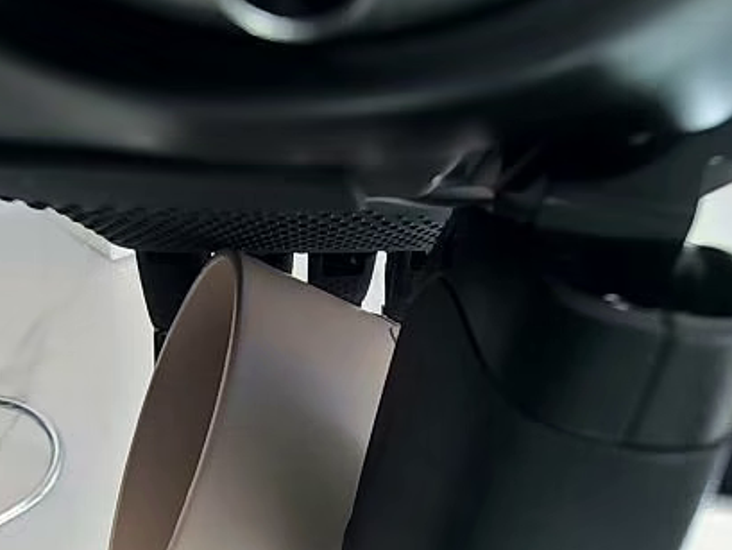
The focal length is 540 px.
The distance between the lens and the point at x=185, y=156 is 5.5 centimetres.
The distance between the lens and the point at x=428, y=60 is 5.2 centimetres.
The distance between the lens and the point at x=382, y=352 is 10.4 centimetres.
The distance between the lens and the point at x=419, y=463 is 6.4 centimetres.
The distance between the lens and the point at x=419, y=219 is 9.6 centimetres.
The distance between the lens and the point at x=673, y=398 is 5.4 centimetres.
